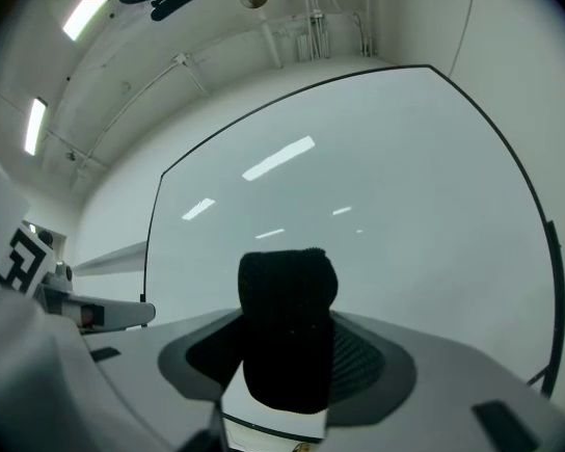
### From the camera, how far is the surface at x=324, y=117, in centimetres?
33.4 centimetres

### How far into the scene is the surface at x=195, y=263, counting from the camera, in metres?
0.365 metres

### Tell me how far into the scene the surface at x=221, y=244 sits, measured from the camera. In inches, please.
13.5 inches

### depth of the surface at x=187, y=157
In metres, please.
0.575 metres

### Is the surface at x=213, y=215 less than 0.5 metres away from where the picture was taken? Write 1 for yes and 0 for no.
1

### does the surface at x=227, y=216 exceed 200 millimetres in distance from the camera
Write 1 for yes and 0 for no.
1

